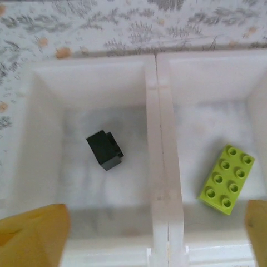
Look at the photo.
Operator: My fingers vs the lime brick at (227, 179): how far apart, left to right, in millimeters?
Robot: Right: 70 mm.
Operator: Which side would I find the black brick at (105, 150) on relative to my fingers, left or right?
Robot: Left.
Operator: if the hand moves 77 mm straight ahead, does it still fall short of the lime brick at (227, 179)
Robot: Yes.
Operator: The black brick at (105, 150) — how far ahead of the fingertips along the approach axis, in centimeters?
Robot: 11.3 cm.
